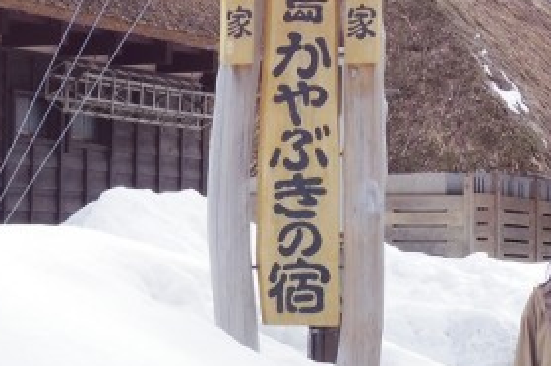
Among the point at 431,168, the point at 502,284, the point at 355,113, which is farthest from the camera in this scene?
the point at 431,168

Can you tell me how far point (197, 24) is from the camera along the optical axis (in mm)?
13274

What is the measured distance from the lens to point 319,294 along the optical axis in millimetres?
5942

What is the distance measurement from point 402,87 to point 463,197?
4.99 ft

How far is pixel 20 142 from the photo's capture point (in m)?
13.7

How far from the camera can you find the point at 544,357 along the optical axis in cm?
541

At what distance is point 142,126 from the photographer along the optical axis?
15527mm

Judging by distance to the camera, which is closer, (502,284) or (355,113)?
(355,113)

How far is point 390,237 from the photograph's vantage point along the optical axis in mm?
17665

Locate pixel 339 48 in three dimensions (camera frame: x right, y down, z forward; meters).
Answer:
(0.26, -0.54, 6.03)

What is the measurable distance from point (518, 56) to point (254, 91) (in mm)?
13709

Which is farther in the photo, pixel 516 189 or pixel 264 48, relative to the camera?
pixel 516 189

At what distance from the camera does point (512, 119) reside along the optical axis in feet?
55.0

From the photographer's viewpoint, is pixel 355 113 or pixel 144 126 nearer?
pixel 355 113

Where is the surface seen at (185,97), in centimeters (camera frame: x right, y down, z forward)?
(-95, -91, 1595)

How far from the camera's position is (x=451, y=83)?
17.4 meters

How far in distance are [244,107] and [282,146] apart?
0.71 ft

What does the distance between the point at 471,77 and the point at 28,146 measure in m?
6.03

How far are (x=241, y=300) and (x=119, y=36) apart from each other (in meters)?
8.16

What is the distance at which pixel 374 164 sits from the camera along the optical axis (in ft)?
19.4

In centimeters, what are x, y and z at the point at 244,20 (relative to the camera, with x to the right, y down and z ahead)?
(-12, -65, 598)

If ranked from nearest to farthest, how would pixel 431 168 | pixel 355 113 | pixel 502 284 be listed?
pixel 355 113
pixel 502 284
pixel 431 168

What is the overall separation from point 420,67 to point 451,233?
2.00 meters
